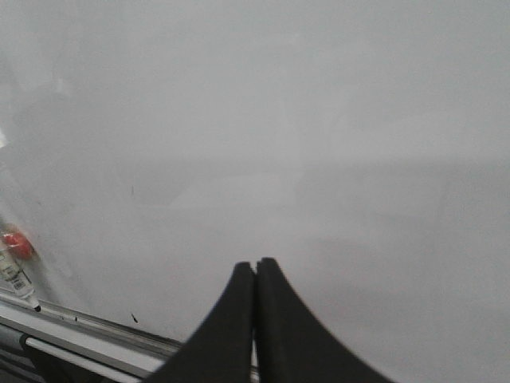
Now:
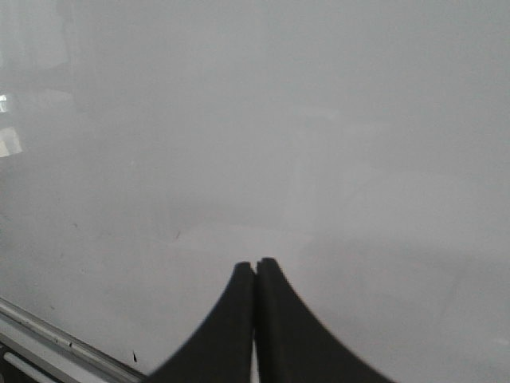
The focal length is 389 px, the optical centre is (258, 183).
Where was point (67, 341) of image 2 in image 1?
[72, 317]
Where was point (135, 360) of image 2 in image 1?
[136, 321]
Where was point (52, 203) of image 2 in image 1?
[11, 186]
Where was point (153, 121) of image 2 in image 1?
[69, 74]
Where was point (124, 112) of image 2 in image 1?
[40, 70]
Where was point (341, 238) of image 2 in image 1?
[284, 157]
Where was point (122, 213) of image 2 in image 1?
[75, 180]
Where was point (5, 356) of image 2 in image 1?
[27, 341]
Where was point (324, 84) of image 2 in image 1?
out of view
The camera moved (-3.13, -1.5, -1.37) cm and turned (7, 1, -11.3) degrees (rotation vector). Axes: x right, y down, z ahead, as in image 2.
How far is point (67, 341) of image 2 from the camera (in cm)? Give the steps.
Match in image 1: (72, 317)
Lens distortion: small
Without the rotation = (72, 317) rotated by (-7, -1, 11.3) degrees = (26, 331)
Shift in x = 26 − 67 = -41 px
Pixels from centre = 26 − 258 = -232 px
Depth = (focal length × move right − pixels from centre × move ahead) / shift = (389 × (-3.13) − (-232) × (-1.37)) / (-41) = (-1217.57 − 317.84) / (-41) = -1535.41 / (-41) = 37.4 cm
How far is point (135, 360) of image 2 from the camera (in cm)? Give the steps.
Match in image 1: (136, 321)
Lens distortion: small
Without the rotation = (136, 321) rotated by (-7, -1, 11.3) degrees = (91, 348)
Shift in x = 91 − 135 = -44 px
Pixels from centre = 91 − 258 = -167 px
Depth = (focal length × move right − pixels from centre × move ahead) / shift = (389 × (-3.13) − (-167) × (-1.37)) / (-44) = (-1217.57 − 228.79) / (-44) = -1446.36 / (-44) = 32.9 cm
